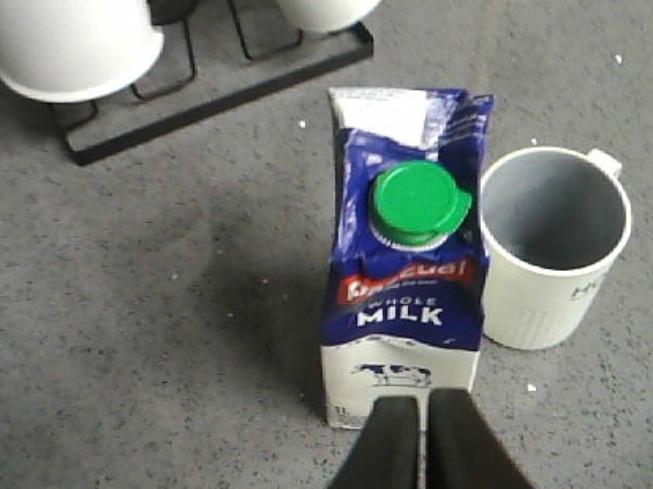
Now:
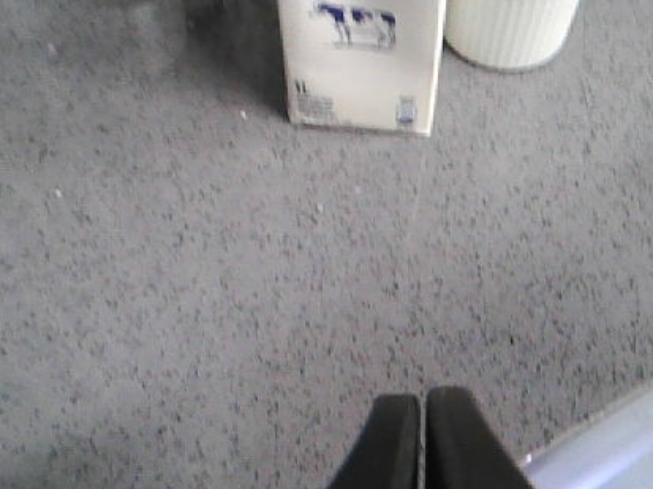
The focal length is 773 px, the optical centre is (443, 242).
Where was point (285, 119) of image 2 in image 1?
[324, 424]
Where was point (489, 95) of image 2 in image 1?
[515, 380]
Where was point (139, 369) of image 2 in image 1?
out of view
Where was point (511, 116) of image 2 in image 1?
[537, 403]
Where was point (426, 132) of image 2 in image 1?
hidden
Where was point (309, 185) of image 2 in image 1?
out of view
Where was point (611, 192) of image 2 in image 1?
out of view
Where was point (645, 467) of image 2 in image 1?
out of view
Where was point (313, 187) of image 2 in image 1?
out of view
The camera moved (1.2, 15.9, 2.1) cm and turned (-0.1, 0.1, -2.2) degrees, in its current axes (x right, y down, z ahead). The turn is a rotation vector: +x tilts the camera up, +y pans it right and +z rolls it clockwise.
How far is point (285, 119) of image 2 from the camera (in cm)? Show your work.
Match in image 1: (324, 424)
Lens distortion: small
Without the rotation = (324, 424) rotated by (0.1, -0.1, 2.2) degrees = (316, 418)
Parallax in y = 418 - 119 = 299 px
Pixels from centre = 418 - 242 = 176 px
Depth = (focal length * move down - pixels from centre * move ahead) / parallax = (773 * 15.9 - 176 * 2.1) / 299 = (12290.7 - 369.6) / 299 = 11921.1 / 299 = 39.9 cm
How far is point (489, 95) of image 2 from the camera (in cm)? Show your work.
Match in image 1: (515, 380)
Lens distortion: small
Without the rotation = (515, 380) rotated by (0.1, -0.1, 2.2) degrees = (508, 381)
Parallax in y = 381 - 95 = 286 px
Pixels from centre = 381 - 242 = 139 px
Depth = (focal length * move down - pixels from centre * move ahead) / parallax = (773 * 15.9 - 139 * 2.1) / 286 = (12290.7 - 291.9) / 286 = 11998.8 / 286 = 42.0 cm
